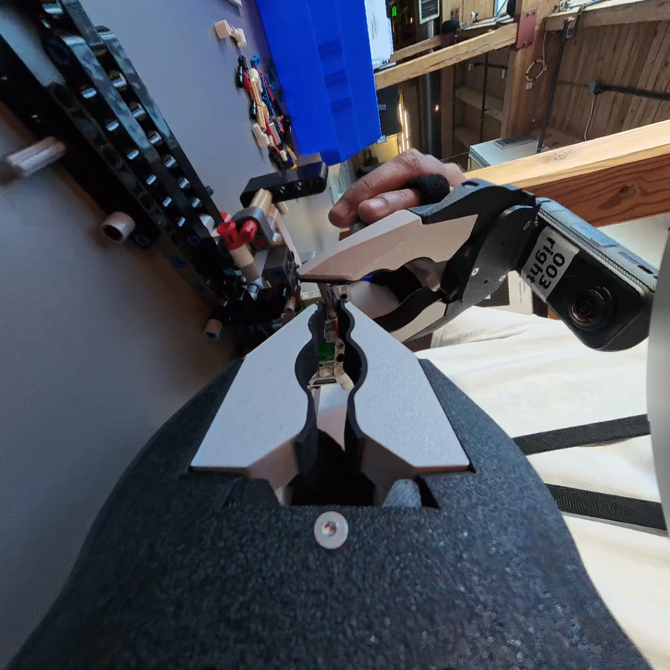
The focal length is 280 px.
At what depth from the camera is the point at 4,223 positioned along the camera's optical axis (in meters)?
0.072

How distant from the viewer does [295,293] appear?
5.52 inches

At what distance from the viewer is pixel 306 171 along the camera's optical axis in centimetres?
12.5

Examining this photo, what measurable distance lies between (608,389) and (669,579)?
0.149m

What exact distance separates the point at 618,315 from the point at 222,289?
0.645 ft

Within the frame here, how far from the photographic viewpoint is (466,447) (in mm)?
68

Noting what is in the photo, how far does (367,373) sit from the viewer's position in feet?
0.297

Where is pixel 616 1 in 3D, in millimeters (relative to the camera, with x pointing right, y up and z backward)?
(2695, 3193, -2692)

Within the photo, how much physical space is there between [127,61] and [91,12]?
39 mm

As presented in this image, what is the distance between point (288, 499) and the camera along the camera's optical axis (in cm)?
18.7

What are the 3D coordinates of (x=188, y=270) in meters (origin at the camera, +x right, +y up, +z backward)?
(-0.063, 0.028, -0.122)

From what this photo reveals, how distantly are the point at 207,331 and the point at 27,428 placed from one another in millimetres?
72

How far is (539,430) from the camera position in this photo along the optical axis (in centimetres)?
25.6

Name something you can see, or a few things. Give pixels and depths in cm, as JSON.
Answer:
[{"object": "blue bin", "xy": [319, 72], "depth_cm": 30.3}, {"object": "lego model", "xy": [328, 348], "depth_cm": 15.3}]

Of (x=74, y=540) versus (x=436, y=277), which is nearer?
(x=74, y=540)

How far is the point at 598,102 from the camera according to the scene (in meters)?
3.347

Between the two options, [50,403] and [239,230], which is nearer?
[50,403]
